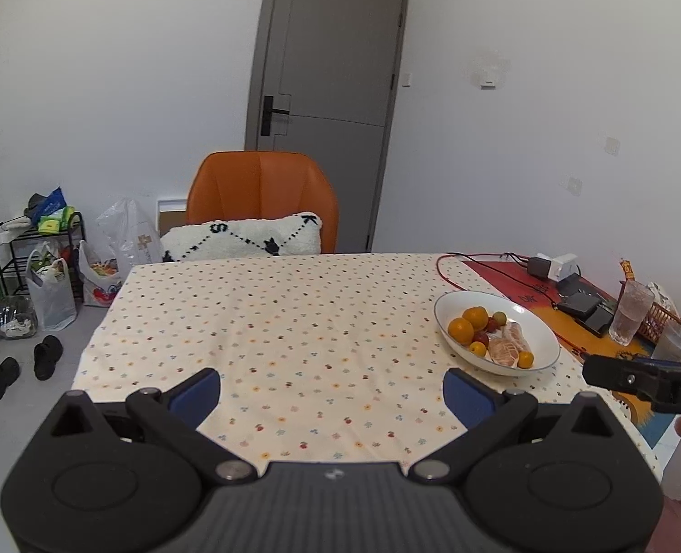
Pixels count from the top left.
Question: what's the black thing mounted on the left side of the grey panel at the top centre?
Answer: It's a door handle.

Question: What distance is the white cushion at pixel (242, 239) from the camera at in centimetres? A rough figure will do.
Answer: 90cm

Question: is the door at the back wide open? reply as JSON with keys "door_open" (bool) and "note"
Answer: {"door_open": false, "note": "The door at the back is closed, not wide open."}

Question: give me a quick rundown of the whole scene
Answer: A table with a spotted, cream-coloured cover fills the middle of a room with pale walls, with an orange-brown chair at its far side. A bowl of fruit sits on the right of the table, next to cables, small dark electronics and a clear cup. Plastic bags, a small black rack and dark footwear are on the floor at the left, and the black gripper is in the foreground.

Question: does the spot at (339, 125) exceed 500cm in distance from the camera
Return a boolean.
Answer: False

